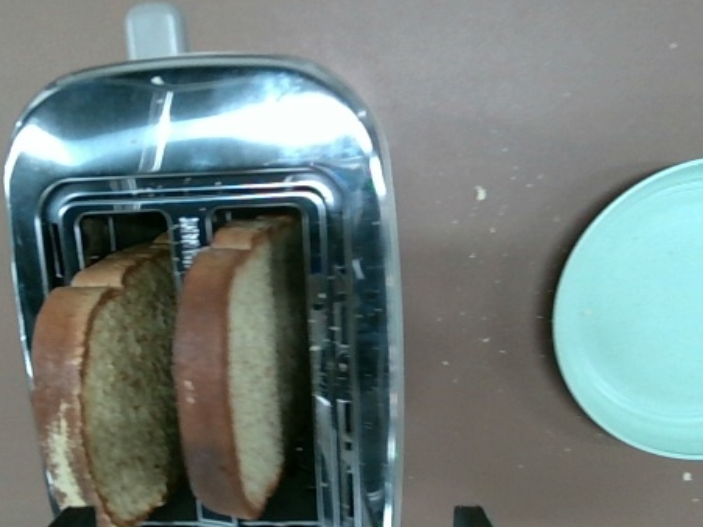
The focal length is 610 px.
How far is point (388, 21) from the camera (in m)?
0.38
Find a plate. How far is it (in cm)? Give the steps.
Position in the image: (681, 303)
Endpoints: (681, 164), (681, 457)
Span in pixels = 457 − 164 = 293 px
Real span ≈ 19.5 cm
Depth = focal length × real span / span in pixels = 610 × 19.5 / 293 = 40.6 cm
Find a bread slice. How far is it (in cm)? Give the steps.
Position in the image: (242, 362)
Endpoints: (235, 222), (247, 518)
Span in pixels = √((247 − 235)² + (518 − 222)²) = 296 px
Real span ≈ 10.9 cm
Depth = focal length × real span / span in pixels = 610 × 10.9 / 296 = 22.5 cm
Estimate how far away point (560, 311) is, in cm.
39.0
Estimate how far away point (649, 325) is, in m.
0.40
